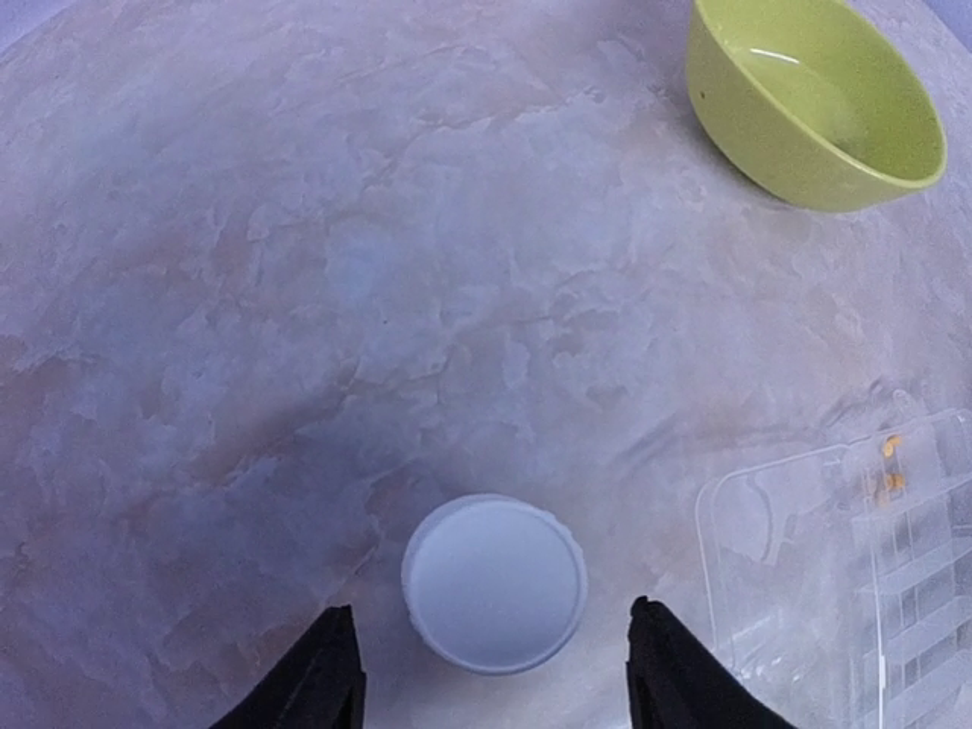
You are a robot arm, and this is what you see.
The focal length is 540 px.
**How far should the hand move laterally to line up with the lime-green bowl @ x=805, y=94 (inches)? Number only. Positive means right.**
5.4

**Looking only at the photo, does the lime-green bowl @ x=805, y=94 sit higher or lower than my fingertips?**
higher

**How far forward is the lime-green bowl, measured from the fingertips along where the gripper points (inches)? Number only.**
6.0

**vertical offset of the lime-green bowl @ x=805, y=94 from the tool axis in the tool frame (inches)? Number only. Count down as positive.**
-4.4

